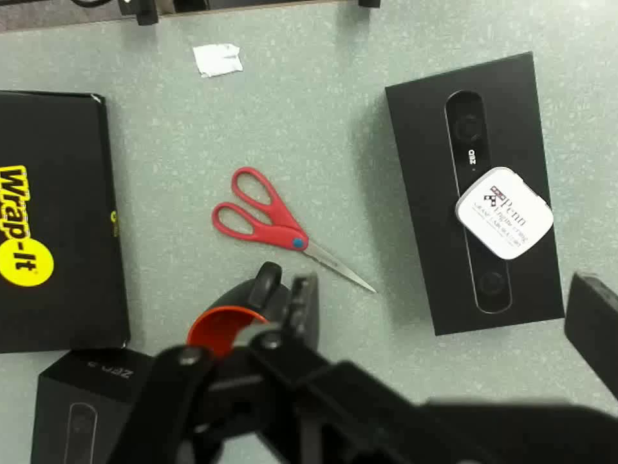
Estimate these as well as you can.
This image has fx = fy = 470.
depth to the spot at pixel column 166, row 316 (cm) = 52
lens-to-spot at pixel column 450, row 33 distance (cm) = 38
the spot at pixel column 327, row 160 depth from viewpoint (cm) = 43
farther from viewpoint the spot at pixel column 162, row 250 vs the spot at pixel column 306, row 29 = spot at pixel column 162, row 250
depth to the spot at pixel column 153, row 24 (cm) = 43
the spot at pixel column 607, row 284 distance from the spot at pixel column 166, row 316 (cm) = 44
